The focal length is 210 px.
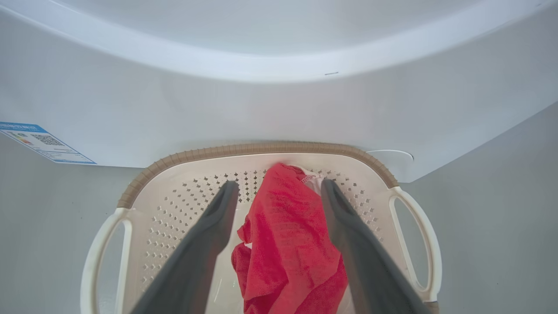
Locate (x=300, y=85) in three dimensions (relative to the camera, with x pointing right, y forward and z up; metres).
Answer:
(0.018, 0.177, 0.057)

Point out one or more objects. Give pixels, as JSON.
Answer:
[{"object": "blue label", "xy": [39, 141]}]

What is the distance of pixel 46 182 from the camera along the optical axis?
315 mm

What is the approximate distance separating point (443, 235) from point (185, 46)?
47.6cm

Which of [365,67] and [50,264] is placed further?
[50,264]

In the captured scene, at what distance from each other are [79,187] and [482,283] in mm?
680

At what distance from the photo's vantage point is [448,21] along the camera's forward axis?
12.9 cm

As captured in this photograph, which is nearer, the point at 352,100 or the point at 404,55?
the point at 404,55

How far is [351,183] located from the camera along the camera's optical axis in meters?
0.247

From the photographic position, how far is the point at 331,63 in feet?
0.542

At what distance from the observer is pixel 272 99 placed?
0.639 ft

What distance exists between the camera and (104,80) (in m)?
0.175

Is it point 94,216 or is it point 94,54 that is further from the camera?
point 94,216

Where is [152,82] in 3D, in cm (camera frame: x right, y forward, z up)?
(-10.8, 17.9, 6.1)

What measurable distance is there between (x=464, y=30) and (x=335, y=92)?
93 millimetres

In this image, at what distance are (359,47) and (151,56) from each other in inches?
6.31

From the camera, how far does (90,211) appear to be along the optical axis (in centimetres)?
30.7

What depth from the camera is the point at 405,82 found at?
0.172 metres
